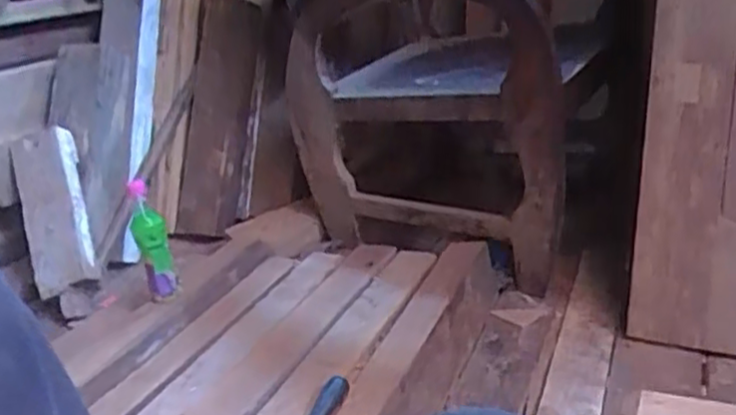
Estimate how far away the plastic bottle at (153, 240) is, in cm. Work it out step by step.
Endpoints: (134, 178), (171, 297)
True size ~ 21.0 cm
Size in pixels = sqrt((171 - 134)**2 + (297 - 178)**2) = 125 px
Focal length ~ 740 px
Depth = focal length * true size / size in pixels = 740 * 21.0 / 125 = 124.3 cm
